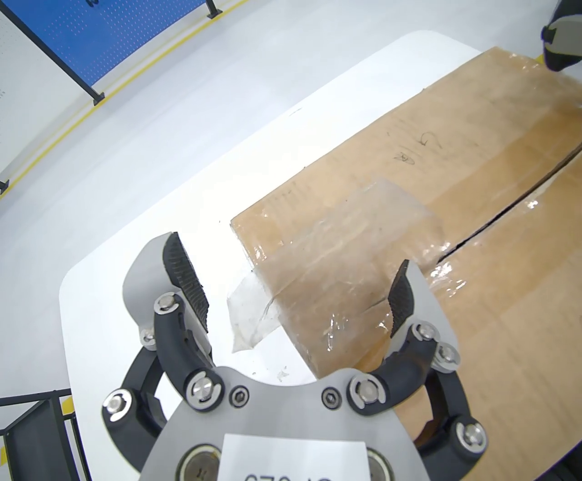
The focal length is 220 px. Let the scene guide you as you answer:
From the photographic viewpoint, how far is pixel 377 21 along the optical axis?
4.623 feet

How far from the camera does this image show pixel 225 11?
79.31 inches

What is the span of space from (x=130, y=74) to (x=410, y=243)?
3.025 meters

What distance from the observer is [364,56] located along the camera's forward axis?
130.7cm

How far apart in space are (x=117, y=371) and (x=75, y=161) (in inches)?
89.43

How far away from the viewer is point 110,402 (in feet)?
0.212

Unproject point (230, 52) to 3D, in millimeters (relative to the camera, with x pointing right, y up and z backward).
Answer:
(-428, 1589, -1718)

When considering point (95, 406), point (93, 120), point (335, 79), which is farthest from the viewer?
point (93, 120)

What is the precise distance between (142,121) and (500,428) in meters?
2.310

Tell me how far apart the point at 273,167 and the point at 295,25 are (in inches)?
79.29

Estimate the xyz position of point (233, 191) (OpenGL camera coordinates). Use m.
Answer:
(-0.091, 0.101, -0.407)

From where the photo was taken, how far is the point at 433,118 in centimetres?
17.4

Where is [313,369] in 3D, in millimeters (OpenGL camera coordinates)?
(20, -79, -137)

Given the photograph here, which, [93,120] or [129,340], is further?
[93,120]

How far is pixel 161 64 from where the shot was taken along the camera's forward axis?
193.9 cm

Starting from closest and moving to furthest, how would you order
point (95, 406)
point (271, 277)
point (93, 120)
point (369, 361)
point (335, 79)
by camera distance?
1. point (369, 361)
2. point (271, 277)
3. point (95, 406)
4. point (335, 79)
5. point (93, 120)

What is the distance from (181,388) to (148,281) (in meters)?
0.039

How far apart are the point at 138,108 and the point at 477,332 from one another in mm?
2453

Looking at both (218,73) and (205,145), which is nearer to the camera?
(205,145)

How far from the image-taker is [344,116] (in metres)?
0.403

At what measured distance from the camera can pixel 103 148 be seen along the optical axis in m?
1.711

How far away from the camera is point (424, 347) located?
0.073 meters
